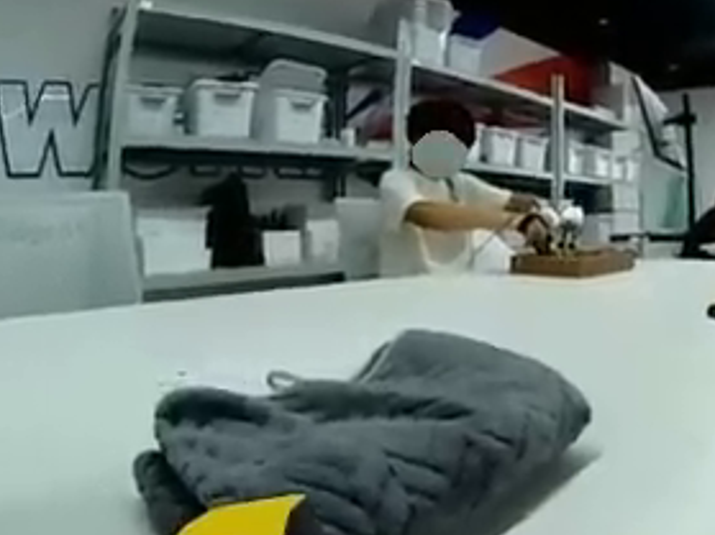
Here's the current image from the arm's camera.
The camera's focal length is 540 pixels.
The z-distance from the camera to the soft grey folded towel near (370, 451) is 249 millimeters.
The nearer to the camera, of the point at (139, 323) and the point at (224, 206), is the point at (139, 323).
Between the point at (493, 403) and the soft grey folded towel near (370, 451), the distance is 85 millimeters.
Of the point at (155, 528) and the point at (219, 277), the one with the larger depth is the point at (219, 277).
